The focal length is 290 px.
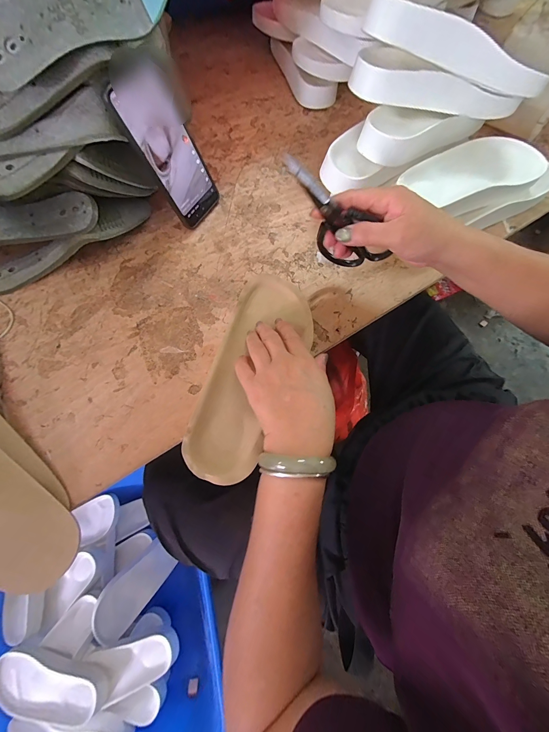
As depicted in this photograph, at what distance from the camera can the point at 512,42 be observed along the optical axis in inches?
16.39

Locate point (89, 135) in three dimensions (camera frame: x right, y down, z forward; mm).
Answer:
(-205, -257, 321)

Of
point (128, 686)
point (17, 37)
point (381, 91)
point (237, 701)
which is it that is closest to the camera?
point (237, 701)

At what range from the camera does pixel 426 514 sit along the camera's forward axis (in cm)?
20.8

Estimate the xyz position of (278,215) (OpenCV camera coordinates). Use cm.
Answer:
(0.6, -23.1, 44.3)

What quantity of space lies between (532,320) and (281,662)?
41.4cm

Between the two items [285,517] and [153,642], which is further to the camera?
[153,642]

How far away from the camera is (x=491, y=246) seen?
0.291 meters

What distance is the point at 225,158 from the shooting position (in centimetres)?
47.7

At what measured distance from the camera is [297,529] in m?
0.238

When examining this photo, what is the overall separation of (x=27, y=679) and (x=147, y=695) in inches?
9.49

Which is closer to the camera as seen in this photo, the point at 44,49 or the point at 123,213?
the point at 44,49

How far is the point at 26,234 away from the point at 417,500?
0.528 m

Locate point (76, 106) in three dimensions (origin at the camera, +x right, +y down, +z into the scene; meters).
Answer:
(-0.217, -0.285, 0.317)

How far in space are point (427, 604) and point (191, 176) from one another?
19.93 inches

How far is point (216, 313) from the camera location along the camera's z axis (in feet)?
1.273

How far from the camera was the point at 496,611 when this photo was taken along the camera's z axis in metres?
0.151

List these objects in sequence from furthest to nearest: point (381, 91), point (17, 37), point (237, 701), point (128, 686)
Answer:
point (128, 686)
point (381, 91)
point (17, 37)
point (237, 701)

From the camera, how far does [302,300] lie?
36.1 centimetres

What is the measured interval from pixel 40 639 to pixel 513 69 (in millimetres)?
1278

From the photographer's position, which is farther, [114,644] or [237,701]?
[114,644]

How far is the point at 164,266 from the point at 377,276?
0.303 m

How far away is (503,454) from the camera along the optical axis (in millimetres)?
204
